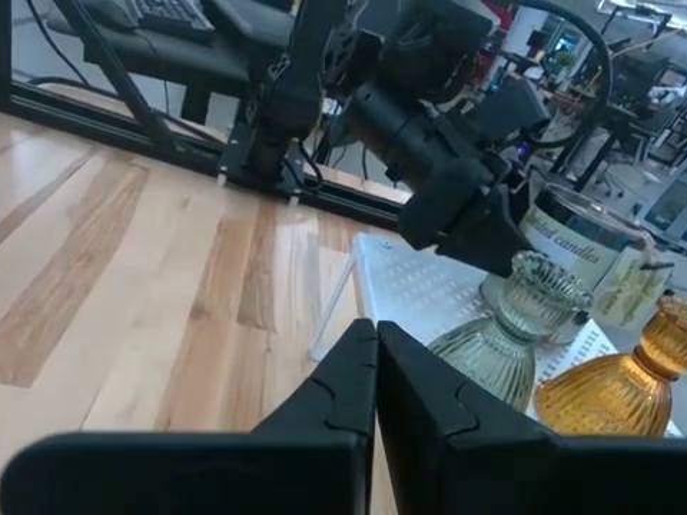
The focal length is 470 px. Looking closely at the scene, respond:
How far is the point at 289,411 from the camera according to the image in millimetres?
64

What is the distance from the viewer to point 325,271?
57.5 cm

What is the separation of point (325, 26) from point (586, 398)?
1.494ft

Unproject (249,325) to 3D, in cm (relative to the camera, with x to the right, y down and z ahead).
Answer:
(-9.0, 6.5, 44.5)

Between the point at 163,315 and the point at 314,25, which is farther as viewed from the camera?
the point at 314,25

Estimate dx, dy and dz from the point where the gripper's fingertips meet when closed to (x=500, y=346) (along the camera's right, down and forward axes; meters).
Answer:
(0.066, 0.023, 0.113)

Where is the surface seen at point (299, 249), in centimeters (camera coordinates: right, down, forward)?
(-5.5, -1.0, 59.1)

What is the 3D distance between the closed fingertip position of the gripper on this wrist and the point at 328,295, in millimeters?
427

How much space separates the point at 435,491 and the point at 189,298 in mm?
413

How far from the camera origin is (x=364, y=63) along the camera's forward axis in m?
0.362

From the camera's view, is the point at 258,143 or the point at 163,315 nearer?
the point at 163,315

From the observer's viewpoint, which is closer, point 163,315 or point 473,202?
point 473,202

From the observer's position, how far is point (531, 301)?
204 millimetres

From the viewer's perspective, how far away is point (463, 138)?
314 mm

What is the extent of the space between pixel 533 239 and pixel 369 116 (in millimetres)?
150

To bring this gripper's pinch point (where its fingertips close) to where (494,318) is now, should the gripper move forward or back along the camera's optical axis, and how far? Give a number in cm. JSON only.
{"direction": "forward", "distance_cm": 11.9}

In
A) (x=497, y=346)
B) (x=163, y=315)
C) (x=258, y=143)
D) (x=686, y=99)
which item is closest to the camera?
(x=497, y=346)

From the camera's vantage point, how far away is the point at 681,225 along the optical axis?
3.563 metres

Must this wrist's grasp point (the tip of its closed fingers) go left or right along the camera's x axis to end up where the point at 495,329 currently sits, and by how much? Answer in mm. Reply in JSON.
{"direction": "right", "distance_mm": 65}

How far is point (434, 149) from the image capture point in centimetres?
32.2

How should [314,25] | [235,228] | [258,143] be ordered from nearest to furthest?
[314,25]
[235,228]
[258,143]

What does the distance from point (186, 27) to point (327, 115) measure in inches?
20.74

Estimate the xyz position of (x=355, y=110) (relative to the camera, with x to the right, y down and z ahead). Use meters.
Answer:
(0.009, -0.111, 0.355)

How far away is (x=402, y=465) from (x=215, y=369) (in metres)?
0.334

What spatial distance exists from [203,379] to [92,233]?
0.687 ft

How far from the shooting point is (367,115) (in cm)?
35.0

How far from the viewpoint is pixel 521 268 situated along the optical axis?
0.673 ft
